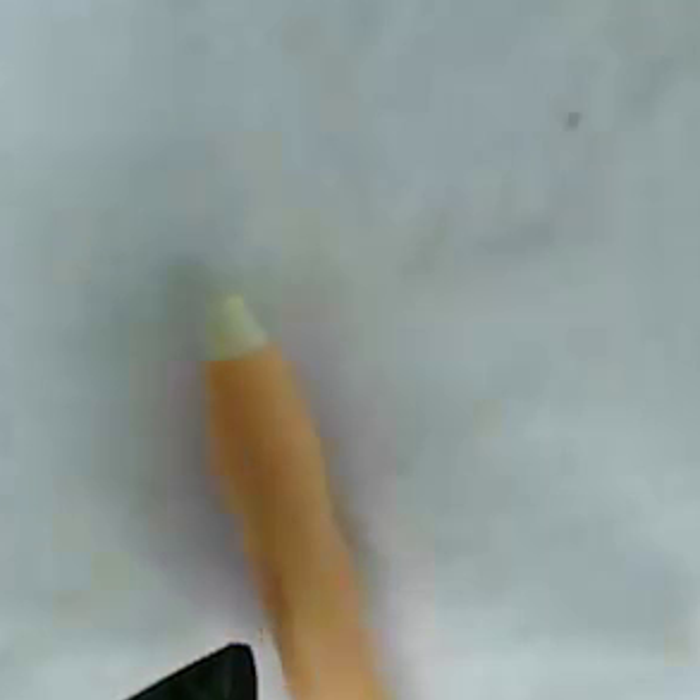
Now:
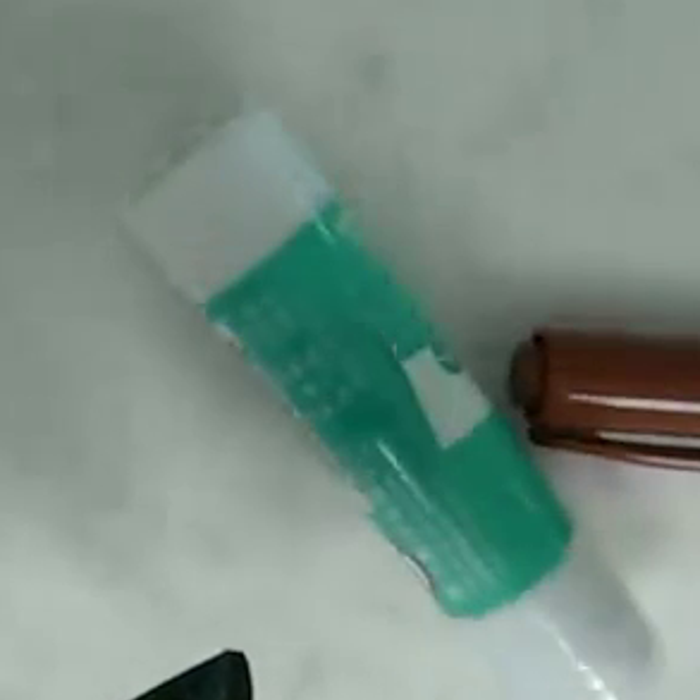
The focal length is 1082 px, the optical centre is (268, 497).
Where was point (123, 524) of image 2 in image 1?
out of view
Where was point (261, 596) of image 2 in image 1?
out of view
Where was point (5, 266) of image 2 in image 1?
out of view
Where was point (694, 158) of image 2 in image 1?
out of view
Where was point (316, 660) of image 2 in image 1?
out of view
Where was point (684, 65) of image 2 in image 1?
out of view
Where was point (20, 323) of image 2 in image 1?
out of view
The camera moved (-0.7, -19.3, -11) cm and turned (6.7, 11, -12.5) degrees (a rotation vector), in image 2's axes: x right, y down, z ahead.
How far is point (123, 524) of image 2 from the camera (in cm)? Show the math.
In image 1: out of view, so can't triangulate
Estimated depth ≈ 16.1 cm
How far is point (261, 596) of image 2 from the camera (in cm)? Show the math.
In image 1: out of view, so can't triangulate
Estimated depth ≈ 17.0 cm
